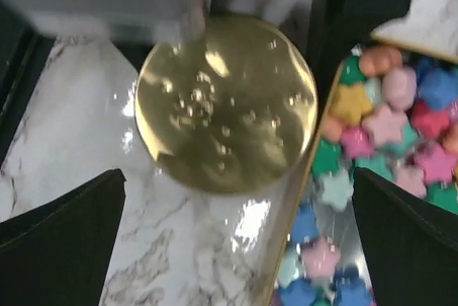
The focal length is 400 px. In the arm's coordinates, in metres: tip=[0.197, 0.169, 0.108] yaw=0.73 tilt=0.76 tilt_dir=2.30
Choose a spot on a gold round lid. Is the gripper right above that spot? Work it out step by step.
Gold round lid: at (225, 101)
Spot straight below the gripper: (239, 163)
Offset right in the image ≈ -0.005 m
Offset up in the image ≈ 0.027 m
Image right, in the arm's axes = (cos(yaw), sin(yaw)) = (cos(0.73), sin(0.73)) = (0.745, 0.667)
Image up, in the arm's axes = (-sin(yaw), cos(yaw)) = (-0.667, 0.745)
Move = offset right · image right + offset up · image up = -0.005 · (0.745, 0.667) + 0.027 · (-0.667, 0.745) = (-0.022, 0.017) m
Goal = tip + move = (0.197, 0.169) + (-0.022, 0.017) = (0.175, 0.186) m
Distance to move = √((-0.022)² + 0.017²) = 0.028 m
Lined up (within 0.02 m)? 0.028 ≥ 0.02, so no
